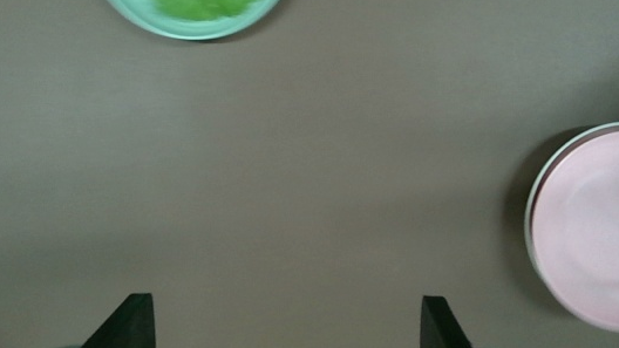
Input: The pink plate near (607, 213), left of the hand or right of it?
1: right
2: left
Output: 1
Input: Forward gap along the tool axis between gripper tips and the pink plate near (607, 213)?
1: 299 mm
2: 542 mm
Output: 1
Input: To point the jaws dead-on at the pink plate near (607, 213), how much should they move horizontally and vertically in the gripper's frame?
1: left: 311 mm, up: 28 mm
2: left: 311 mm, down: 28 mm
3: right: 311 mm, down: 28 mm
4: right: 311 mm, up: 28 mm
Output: 3
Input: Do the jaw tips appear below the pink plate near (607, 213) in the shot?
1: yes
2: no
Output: 1
